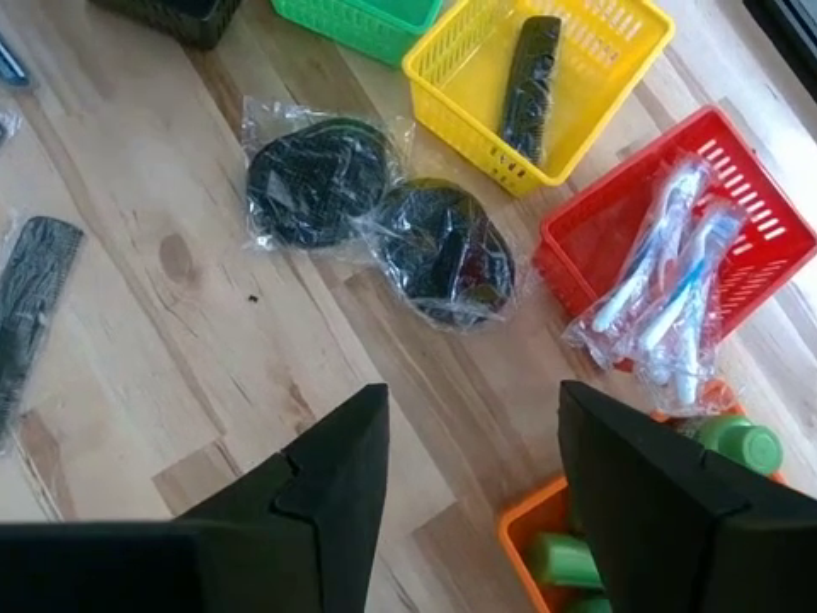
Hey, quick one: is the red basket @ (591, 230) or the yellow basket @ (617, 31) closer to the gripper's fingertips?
the red basket
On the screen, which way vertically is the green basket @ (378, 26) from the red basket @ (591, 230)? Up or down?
up
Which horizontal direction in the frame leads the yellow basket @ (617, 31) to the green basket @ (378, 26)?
left
